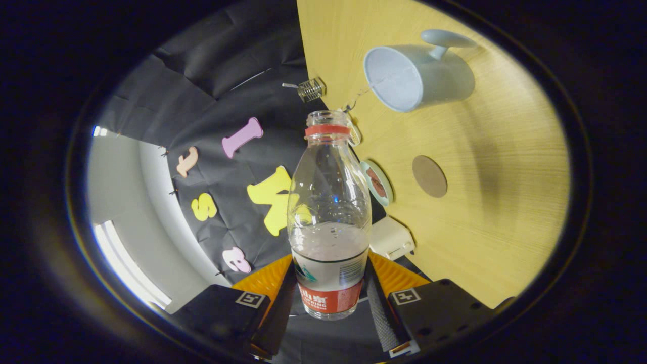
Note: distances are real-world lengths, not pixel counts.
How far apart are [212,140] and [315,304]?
1.05 metres

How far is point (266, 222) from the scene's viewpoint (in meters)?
0.80

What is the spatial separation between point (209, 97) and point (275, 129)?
0.56m

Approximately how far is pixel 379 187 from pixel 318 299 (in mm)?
466

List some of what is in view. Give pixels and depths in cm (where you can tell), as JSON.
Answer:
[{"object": "table", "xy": [506, 201]}, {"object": "bottle", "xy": [328, 218], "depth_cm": 9.3}]

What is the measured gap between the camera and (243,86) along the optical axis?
2.356 feet

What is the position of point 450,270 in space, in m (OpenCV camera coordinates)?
(0.357, 0.290, 0.300)

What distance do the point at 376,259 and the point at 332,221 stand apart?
0.208 feet

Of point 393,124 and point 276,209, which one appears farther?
point 276,209

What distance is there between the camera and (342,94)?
40.4cm

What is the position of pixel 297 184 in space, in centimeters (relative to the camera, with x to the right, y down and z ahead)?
(-1.9, 0.0, 10.0)

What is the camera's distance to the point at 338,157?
0.10m

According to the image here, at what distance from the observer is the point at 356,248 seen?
9.7 cm

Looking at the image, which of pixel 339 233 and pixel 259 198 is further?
pixel 259 198

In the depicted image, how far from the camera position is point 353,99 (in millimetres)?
369

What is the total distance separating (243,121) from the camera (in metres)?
0.77

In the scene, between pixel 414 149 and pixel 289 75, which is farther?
pixel 289 75

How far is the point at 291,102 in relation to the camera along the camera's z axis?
2.548 ft
